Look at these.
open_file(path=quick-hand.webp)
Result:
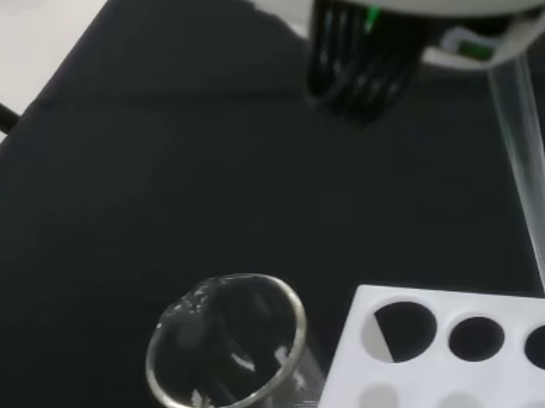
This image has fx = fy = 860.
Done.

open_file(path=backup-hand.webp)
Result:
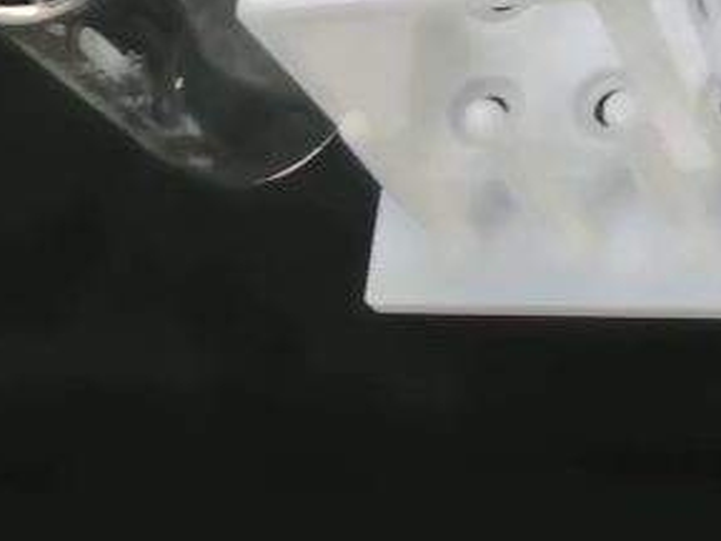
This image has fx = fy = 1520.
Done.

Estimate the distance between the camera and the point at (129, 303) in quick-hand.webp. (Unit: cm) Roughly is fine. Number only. 52
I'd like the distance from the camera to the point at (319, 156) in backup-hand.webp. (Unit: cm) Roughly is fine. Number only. 38
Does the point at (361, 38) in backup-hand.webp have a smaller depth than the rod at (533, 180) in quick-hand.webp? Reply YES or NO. NO.
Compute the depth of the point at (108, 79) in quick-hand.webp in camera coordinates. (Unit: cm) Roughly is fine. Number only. 71
